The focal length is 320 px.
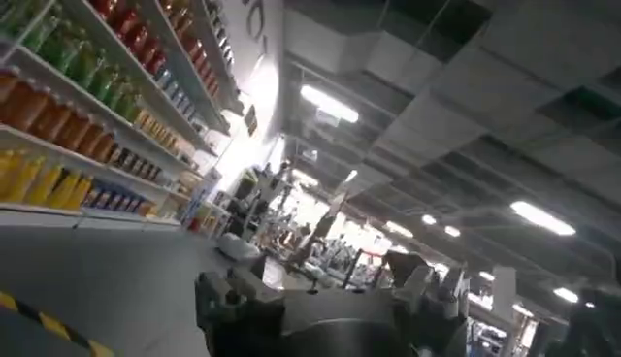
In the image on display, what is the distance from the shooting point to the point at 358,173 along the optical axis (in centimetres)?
1022.5

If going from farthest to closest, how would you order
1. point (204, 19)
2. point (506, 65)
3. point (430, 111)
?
point (430, 111)
point (506, 65)
point (204, 19)

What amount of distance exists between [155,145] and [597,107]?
5.053 metres

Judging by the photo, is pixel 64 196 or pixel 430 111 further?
pixel 430 111

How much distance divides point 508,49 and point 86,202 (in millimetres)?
3929

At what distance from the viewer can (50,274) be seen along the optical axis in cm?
123.4

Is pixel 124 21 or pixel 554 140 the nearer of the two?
pixel 124 21

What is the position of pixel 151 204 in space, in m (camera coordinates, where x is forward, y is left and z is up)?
(3.211, 1.631, -0.194)

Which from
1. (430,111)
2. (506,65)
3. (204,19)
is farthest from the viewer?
(430,111)

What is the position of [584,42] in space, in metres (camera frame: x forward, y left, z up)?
(2.682, -2.281, 1.202)

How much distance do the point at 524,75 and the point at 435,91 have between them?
1479 mm

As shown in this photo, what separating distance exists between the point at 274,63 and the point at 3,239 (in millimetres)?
5655

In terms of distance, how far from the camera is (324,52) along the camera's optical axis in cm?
597.0

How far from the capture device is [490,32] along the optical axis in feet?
10.469

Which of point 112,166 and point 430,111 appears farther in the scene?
point 430,111

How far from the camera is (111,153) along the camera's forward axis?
82.15 inches

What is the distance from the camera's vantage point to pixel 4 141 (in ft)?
4.470

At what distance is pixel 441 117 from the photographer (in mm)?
5407

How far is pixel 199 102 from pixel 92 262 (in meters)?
2.095

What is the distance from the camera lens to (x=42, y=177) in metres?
1.590

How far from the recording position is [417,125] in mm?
6244

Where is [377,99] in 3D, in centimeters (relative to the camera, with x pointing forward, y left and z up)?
(668.9, -132.9, 177.8)

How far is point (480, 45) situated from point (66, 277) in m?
3.958
